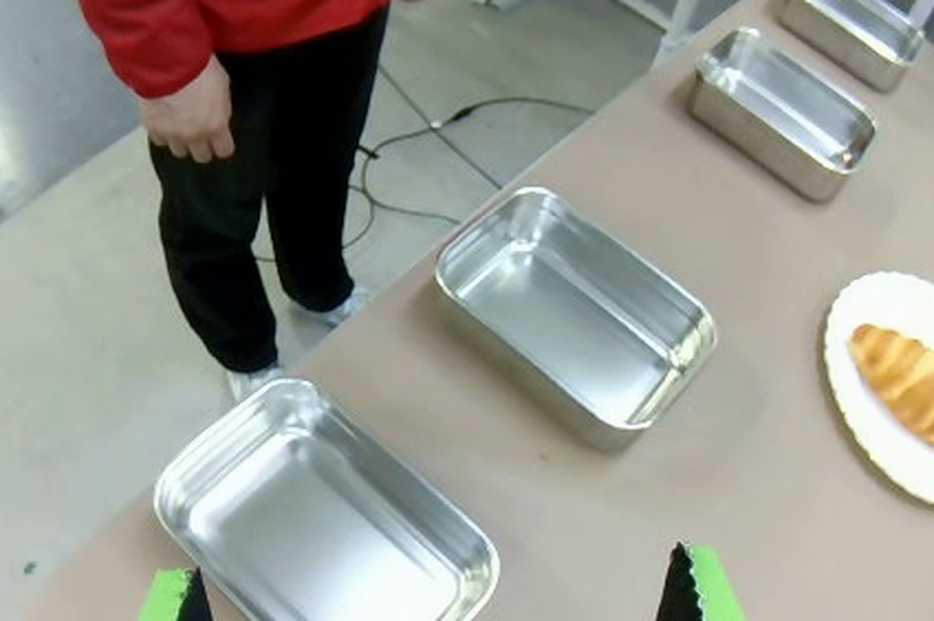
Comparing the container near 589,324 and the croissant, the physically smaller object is the croissant.
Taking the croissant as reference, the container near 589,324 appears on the left side in the photo.
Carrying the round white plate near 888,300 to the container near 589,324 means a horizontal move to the left in the frame.
